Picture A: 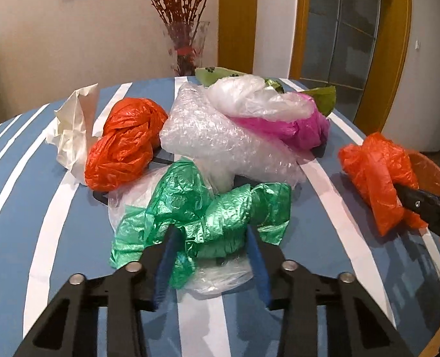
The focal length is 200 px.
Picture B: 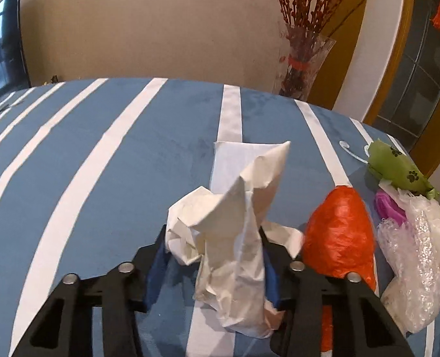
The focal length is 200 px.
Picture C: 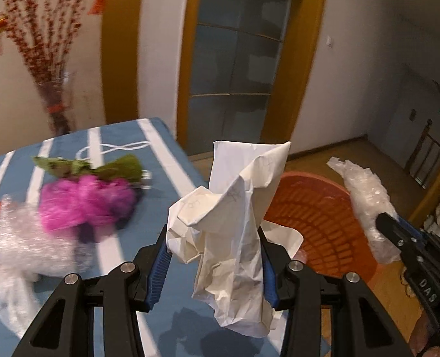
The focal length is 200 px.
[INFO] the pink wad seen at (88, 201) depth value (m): 0.181
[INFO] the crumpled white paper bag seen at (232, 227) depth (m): 0.087
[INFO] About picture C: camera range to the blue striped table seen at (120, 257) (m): 0.193
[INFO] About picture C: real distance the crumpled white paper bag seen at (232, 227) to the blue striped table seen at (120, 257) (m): 0.173
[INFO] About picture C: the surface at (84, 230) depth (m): 0.206
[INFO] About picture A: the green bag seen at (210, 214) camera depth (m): 0.111
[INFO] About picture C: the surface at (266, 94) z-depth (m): 1.578
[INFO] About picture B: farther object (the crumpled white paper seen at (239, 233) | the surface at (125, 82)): surface at (125, 82)
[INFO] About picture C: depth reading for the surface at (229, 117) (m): 1.541
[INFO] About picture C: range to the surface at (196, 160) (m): 1.625
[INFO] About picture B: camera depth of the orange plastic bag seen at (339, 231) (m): 0.093
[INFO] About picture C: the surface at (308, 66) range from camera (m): 1.197
